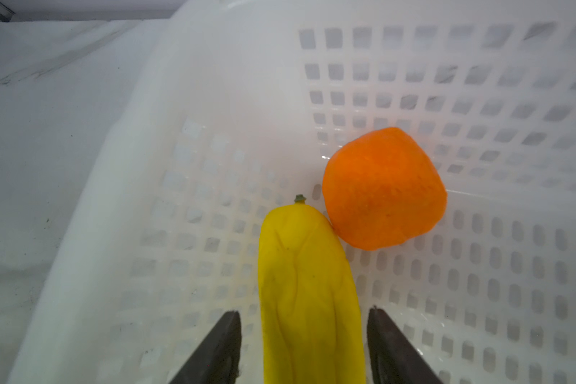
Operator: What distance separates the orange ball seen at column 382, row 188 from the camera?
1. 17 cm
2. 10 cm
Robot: 2
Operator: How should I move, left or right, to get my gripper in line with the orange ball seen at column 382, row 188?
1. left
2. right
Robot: 2
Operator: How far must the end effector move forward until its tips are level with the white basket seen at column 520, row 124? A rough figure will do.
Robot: 4 cm
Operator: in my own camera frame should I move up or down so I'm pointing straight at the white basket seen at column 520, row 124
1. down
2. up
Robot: 2
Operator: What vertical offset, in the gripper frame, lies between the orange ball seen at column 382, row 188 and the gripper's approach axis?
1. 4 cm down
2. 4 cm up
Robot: 2
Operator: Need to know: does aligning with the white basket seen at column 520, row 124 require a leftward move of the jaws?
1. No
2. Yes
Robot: 1
